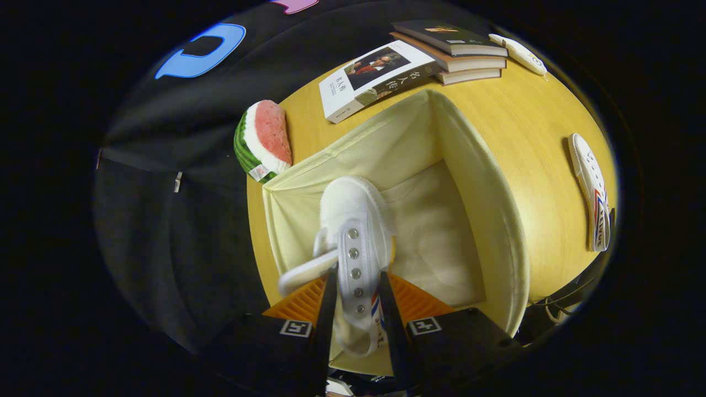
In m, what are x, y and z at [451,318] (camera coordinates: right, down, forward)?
(0.044, 0.061, 0.060)

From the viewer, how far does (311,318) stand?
77mm

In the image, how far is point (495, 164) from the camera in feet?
0.278

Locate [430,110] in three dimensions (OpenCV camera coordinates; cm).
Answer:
(6.1, -9.2, 12.4)

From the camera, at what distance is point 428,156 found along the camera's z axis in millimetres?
217

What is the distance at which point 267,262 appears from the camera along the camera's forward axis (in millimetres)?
482

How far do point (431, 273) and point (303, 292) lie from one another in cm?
22.4

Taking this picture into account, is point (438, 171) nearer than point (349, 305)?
No

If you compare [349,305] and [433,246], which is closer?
[349,305]

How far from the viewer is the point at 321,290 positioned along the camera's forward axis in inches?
4.34

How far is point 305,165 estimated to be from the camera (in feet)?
0.511

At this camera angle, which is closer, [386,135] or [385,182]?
[386,135]

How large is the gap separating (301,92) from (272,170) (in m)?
0.339

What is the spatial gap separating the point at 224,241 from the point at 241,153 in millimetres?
549

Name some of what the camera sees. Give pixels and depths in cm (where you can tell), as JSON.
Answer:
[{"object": "white shoe", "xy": [356, 242]}, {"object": "remote", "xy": [521, 54]}, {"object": "box", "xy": [496, 220]}, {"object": "book", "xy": [375, 77], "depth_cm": 26.4}]

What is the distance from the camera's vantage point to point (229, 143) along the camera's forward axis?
61.2 cm

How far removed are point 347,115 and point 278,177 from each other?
26.1cm

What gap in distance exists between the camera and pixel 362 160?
0.174m
